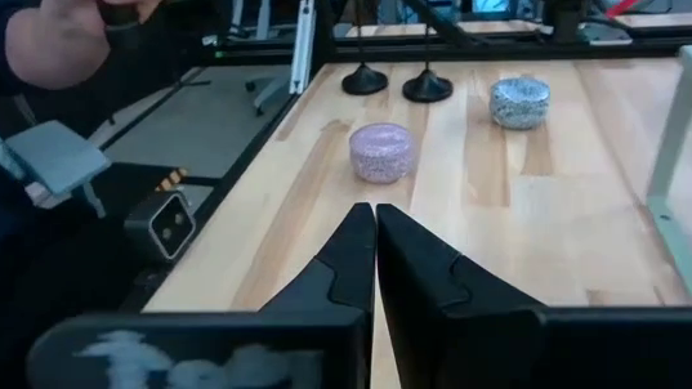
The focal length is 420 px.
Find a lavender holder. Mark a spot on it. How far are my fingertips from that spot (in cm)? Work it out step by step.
Where the fingertips would meet: pixel (383, 226), depth ≈ 10.9 cm
Lavender holder: pixel (383, 150), depth ≈ 39.4 cm
Ahead = object depth - fingertip depth = 39.4 - 10.9 = 28.5 cm
Right of the fingertips ≈ 2.7 cm
Down from the fingertips ≈ -2.4 cm
Total distance = √(ahead² + right² + down²) = √(28.5² + 2.7² + (-2.4)²) = 28.7 cm
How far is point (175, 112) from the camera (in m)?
2.62
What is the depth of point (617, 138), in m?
0.43
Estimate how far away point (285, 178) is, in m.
0.44
